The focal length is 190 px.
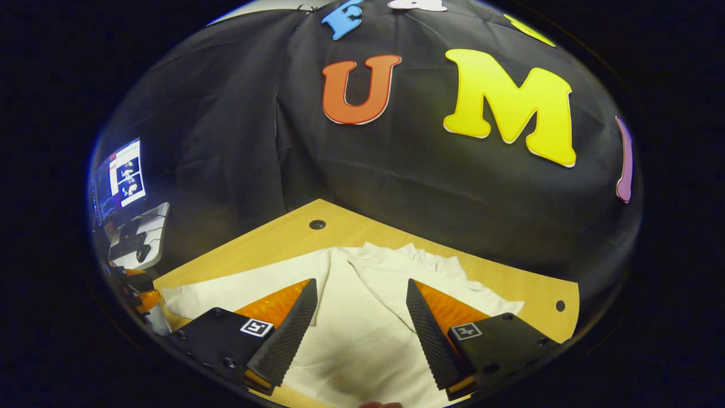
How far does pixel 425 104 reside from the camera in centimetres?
39.3

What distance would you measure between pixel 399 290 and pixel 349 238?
242 millimetres

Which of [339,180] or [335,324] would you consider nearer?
[335,324]

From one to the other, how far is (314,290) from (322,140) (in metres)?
0.625

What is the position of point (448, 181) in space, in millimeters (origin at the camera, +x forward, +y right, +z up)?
(443, 224, 67)

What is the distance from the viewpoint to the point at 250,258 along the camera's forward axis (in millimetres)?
416

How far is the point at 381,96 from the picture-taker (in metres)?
0.449

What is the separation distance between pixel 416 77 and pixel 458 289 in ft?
2.004

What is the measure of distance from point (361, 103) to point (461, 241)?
562 mm

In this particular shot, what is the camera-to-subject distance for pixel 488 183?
376mm

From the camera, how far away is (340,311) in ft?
0.996

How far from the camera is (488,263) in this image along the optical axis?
424mm

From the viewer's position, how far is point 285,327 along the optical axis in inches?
2.82

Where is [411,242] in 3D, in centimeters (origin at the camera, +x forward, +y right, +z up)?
(53.9, 15.0, -13.1)

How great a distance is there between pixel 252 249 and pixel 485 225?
653 mm

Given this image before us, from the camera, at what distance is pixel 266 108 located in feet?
2.086

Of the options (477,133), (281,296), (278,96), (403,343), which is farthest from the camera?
(278,96)

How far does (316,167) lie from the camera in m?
0.716

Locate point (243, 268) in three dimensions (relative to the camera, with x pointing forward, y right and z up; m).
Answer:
(0.377, -0.305, -0.186)

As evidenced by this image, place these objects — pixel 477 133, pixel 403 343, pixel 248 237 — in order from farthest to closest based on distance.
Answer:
pixel 248 237
pixel 477 133
pixel 403 343

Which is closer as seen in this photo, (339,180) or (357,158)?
(357,158)

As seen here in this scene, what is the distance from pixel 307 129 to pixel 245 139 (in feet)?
0.970

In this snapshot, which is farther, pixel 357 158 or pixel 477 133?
pixel 357 158
